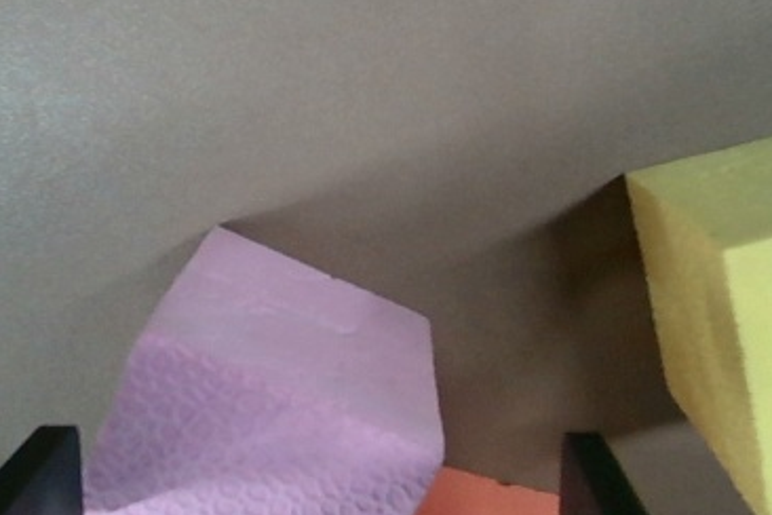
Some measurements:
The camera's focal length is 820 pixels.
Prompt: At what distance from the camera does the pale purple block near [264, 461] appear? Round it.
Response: ~6 inches

